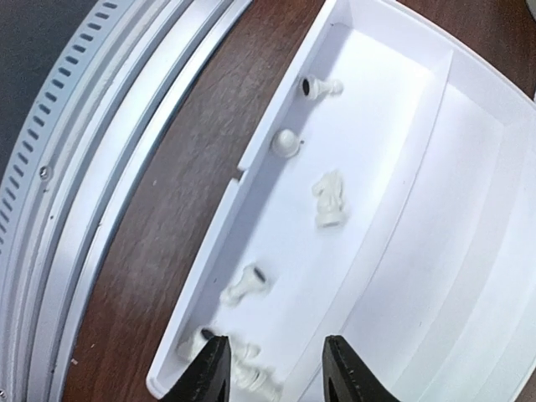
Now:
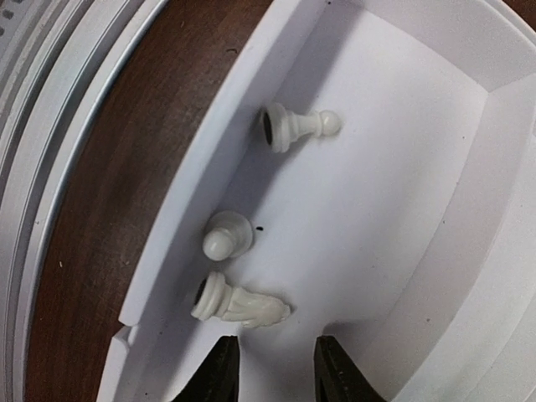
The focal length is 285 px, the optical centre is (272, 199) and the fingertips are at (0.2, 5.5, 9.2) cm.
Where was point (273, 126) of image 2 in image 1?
[310, 84]
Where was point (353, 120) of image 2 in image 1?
[349, 87]
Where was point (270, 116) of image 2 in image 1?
[308, 80]
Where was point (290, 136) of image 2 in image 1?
[317, 91]
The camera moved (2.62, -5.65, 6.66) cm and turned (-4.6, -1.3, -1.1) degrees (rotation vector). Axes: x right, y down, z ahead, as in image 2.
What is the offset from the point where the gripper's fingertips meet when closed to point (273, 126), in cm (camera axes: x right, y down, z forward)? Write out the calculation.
Same point in image 1: (310, 84)
Lens distortion: too large to triangulate
Depth ≈ 8.2 cm
Right of the camera = (x - centre x) * depth / focal length = (273 - 272) * 8.2 / 285 = 0.0 cm
Down from the camera = (y - centre y) * depth / focal length = (126 - 199) * 8.2 / 285 = -2.1 cm
From the fingertips = (right, down, depth) - fingertips = (0.0, -2.1, 8.2) - (0.2, 5.5, 9.2) = (-0.2, -7.6, -1.0) cm
Between the fingers? no
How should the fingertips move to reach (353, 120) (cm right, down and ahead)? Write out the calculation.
Same point in image 1: (349, 87)
Lens distortion: too large to triangulate
Depth ≈ 9.3 cm
Right of the camera ≈ 2.8 cm
Down from the camera ≈ -2.7 cm
From the fingertips = (right, down, depth) - fingertips = (2.8, -2.7, 9.3) - (0.2, 5.5, 9.2) = (2.6, -8.2, 0.1) cm
Between the fingers? no
